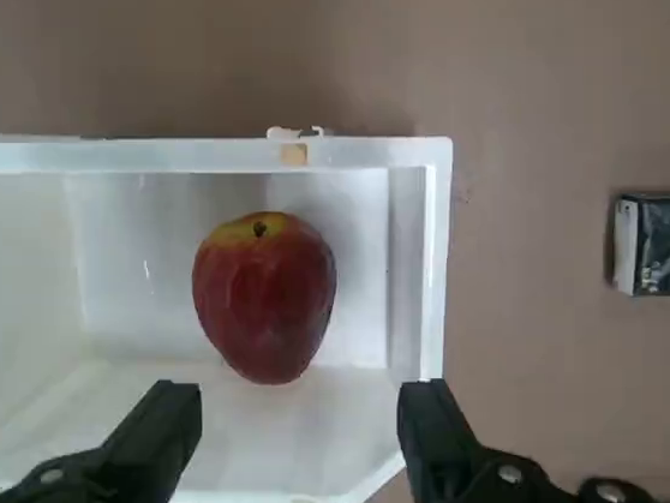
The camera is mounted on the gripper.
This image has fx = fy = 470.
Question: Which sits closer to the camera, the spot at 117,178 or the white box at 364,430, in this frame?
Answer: white box at 364,430

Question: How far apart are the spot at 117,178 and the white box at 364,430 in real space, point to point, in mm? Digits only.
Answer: 202

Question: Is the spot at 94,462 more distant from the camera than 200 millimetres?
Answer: No.

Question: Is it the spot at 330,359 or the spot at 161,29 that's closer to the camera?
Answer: spot at 161,29

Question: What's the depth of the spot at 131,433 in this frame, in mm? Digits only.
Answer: 108

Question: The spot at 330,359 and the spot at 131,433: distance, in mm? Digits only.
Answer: 194

